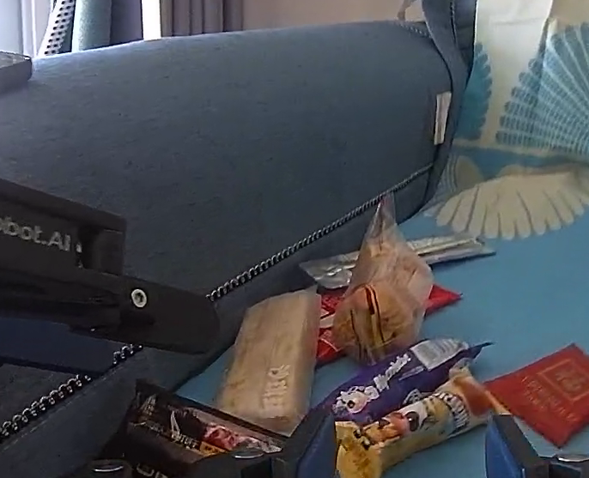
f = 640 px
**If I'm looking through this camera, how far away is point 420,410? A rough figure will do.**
271 millimeters

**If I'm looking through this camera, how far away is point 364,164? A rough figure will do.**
507 millimeters

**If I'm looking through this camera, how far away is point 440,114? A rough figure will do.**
612 millimeters

